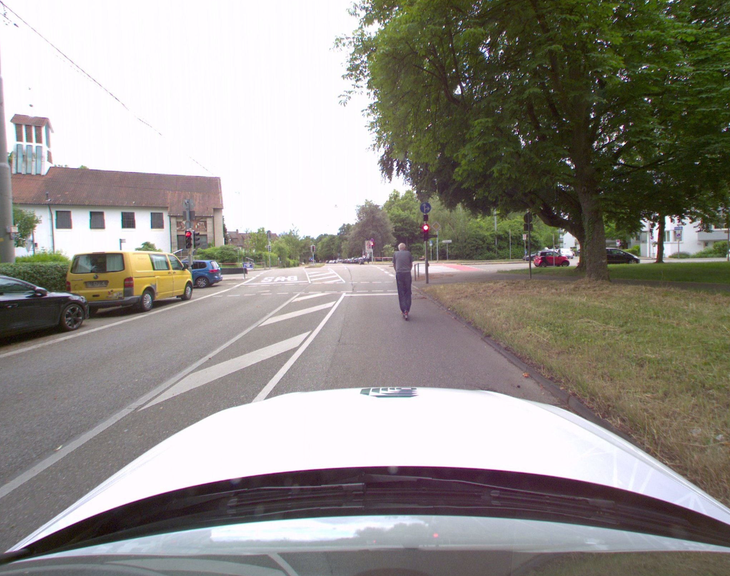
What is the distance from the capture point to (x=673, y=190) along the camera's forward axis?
51.1 ft

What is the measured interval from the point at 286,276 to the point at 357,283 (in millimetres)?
9208

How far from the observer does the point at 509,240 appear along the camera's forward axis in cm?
4832

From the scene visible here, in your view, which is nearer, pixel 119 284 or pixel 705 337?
pixel 705 337

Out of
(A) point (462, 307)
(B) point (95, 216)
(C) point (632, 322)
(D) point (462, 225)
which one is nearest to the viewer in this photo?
(C) point (632, 322)

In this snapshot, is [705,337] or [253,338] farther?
[253,338]

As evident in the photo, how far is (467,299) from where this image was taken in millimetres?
9492

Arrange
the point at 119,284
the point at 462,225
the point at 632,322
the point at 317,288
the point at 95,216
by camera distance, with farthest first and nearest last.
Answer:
the point at 95,216 → the point at 462,225 → the point at 317,288 → the point at 119,284 → the point at 632,322

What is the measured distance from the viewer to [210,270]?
20445mm

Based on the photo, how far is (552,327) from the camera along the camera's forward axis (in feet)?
18.4

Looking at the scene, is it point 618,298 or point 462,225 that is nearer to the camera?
point 618,298

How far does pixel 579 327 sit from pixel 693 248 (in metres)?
46.8

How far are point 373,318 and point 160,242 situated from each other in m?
49.6

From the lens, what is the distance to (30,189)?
44264 mm

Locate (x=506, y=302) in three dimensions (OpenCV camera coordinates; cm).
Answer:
(348, 33, 835)

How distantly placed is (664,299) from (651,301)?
36 cm

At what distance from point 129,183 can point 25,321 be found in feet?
171

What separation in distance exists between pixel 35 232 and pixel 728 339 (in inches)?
987

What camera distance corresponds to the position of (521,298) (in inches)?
338

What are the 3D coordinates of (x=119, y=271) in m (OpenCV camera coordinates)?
(-7.25, -0.53, 10.67)

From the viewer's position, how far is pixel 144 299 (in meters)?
11.4

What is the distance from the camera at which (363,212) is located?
58163mm

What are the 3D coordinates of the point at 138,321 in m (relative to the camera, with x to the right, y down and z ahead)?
(-6.00, 0.84, 9.68)
